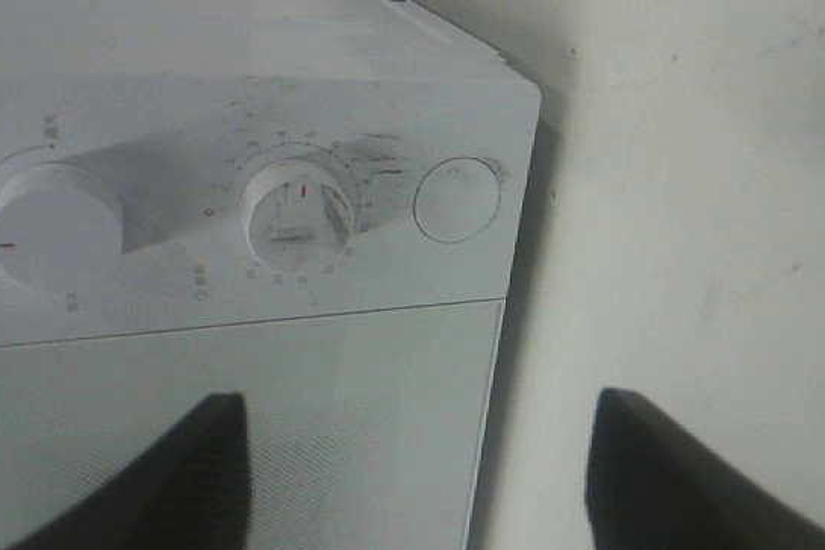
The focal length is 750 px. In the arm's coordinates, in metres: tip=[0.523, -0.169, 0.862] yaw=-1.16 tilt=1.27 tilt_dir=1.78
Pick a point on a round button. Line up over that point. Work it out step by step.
Round button: pixel (457, 199)
Where the gripper would land: right of the image
Error right in the image ≈ -0.159 m
Error up in the image ≈ 0.020 m
Image right, in the arm's axes = (cos(yaw), sin(yaw)) = (cos(-1.16), sin(-1.16)) = (0.399, -0.917)
Image up, in the arm's axes = (-sin(yaw), cos(yaw)) = (0.917, 0.399)
Move = error right × image right + error up × image up = -0.159 × (0.399, -0.917) + 0.020 × (0.917, 0.399) = (-0.045, 0.154) m
New position = tip + move = (0.523, -0.169) + (-0.045, 0.154) = (0.478, -0.015) m
Length of the move = √((-0.045)² + 0.154²) = 0.160 m
Lined up before the move (within 0.02 m)? 0.160 ≥ 0.02, so no
